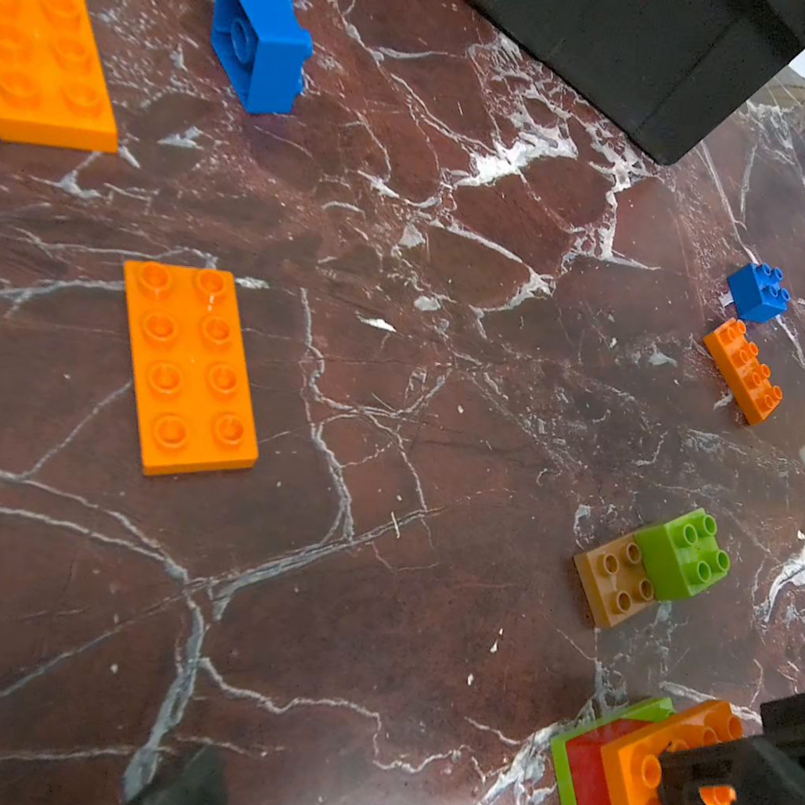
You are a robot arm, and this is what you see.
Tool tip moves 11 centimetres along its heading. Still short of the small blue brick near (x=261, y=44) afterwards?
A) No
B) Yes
B) Yes

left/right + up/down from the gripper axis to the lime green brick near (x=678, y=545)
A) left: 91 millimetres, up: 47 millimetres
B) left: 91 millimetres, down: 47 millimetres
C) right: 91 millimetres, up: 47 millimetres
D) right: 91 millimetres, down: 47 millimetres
D) right: 91 millimetres, down: 47 millimetres

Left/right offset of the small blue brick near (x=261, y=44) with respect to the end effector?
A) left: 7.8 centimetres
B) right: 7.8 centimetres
A) left: 7.8 centimetres

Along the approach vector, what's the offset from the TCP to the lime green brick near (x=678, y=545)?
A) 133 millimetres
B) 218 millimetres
A) 133 millimetres

